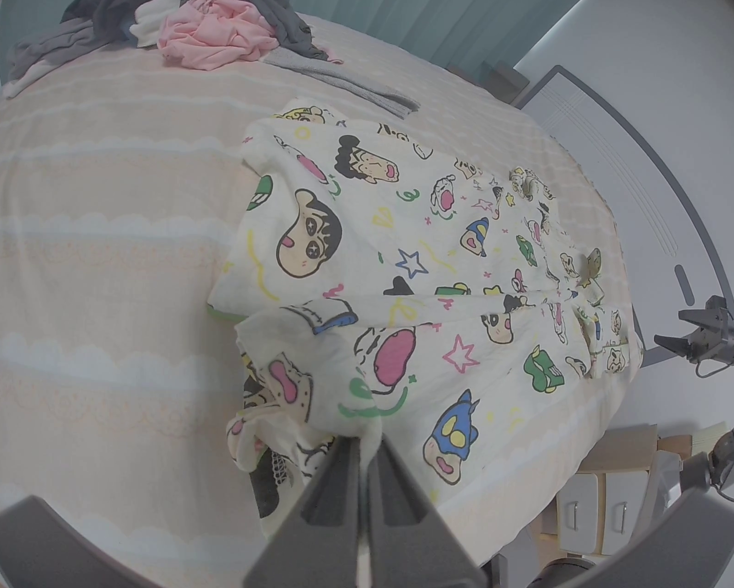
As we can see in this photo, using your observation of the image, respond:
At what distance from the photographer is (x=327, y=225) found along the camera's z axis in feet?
0.422

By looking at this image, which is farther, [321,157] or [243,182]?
[321,157]

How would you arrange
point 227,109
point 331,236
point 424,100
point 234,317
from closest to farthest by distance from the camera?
point 234,317 < point 331,236 < point 227,109 < point 424,100

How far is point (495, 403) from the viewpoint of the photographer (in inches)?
5.27

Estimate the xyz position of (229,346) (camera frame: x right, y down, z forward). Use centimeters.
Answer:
(-6.4, 2.4, 9.9)

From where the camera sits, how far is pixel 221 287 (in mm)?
105

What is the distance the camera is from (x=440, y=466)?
0.099 meters

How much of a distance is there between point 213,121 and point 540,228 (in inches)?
17.35

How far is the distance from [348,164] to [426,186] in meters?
0.076

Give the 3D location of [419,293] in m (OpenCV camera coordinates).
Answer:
(0.036, -0.001, 0.162)

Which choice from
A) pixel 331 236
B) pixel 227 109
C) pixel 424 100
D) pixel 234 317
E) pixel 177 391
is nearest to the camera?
pixel 177 391

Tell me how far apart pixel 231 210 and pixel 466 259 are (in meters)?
0.175

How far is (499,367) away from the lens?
0.143m

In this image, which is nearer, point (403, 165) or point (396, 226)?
point (396, 226)

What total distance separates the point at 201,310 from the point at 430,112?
0.479 meters

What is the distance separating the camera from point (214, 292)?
104 mm

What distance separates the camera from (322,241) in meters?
0.129

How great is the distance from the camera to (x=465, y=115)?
50.2 cm

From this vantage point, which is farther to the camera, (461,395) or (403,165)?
(403,165)

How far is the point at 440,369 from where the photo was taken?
122 millimetres

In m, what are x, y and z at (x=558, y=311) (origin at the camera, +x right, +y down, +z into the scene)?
(0.198, 0.016, 0.206)

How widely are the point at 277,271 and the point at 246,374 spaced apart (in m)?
0.052

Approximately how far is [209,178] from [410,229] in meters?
0.150
